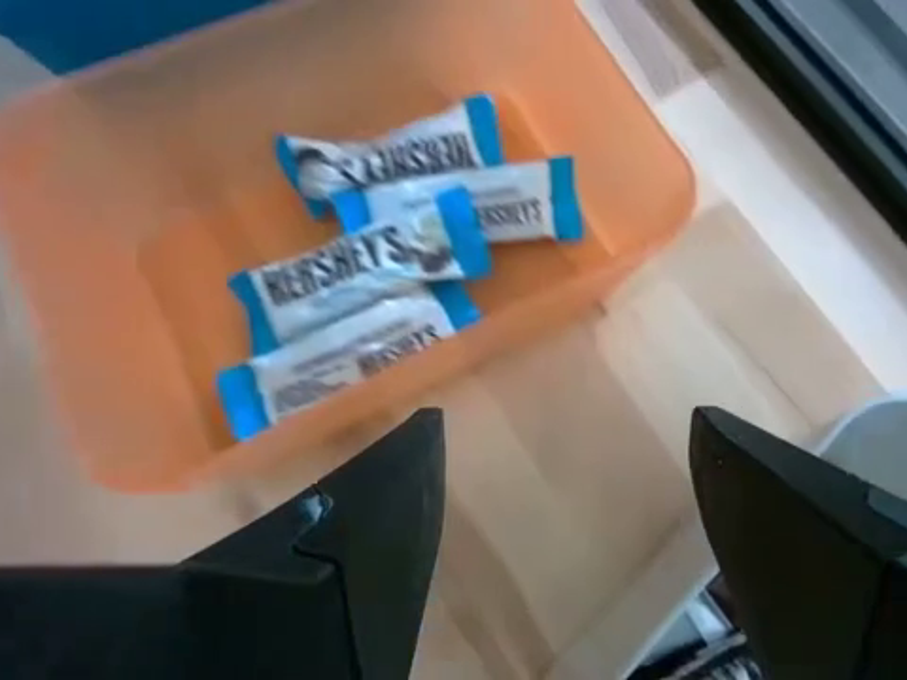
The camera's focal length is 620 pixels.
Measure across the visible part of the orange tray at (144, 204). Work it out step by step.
Real size: about 18.5 cm
Edges: (33, 318), (643, 104)
Size in pixels = sqrt((643 - 33)^2 + (318 - 104)^2) = 646 px
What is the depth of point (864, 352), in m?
0.245
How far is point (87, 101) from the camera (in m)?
0.186
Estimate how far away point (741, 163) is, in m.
0.266
